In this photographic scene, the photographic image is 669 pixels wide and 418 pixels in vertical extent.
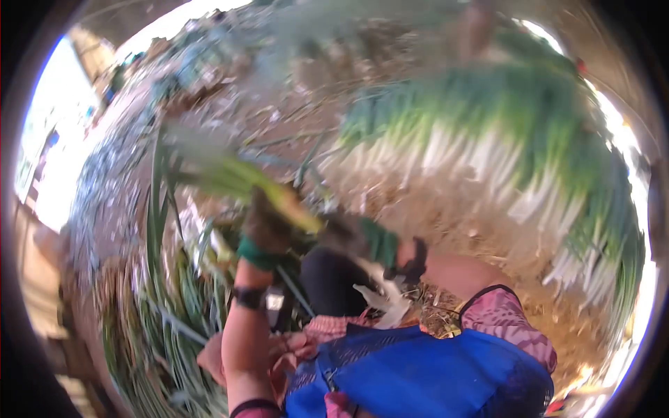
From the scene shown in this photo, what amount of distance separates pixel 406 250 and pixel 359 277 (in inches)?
7.21

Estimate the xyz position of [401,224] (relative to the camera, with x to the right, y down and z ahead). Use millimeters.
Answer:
(245, 40, 822)

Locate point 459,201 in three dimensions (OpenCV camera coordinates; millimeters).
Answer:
(388, -42, 609)

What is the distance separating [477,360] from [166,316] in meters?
0.908

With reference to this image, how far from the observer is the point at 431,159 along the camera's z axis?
70.4 cm

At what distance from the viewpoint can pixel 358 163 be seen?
95.4 centimetres

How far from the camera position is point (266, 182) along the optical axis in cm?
33.7

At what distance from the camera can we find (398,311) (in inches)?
16.72

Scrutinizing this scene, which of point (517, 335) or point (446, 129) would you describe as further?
point (446, 129)

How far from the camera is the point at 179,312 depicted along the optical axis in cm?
55.7

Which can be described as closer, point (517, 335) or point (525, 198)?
point (517, 335)

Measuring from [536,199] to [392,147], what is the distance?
24.02 inches

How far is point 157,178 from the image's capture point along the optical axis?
0.287 meters

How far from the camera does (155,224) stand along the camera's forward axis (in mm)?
284

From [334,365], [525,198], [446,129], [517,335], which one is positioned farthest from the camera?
[446,129]

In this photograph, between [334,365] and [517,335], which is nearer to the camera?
[517,335]

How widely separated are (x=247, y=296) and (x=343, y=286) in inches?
9.64

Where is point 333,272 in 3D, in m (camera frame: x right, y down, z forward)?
(-0.013, 0.134, 0.486)

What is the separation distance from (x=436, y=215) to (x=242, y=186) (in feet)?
2.006

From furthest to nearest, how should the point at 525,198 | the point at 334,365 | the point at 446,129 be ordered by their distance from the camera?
the point at 446,129, the point at 525,198, the point at 334,365

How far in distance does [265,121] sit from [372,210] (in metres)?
1.012

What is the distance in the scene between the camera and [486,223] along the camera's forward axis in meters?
0.570

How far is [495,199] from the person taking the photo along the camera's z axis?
55.5cm
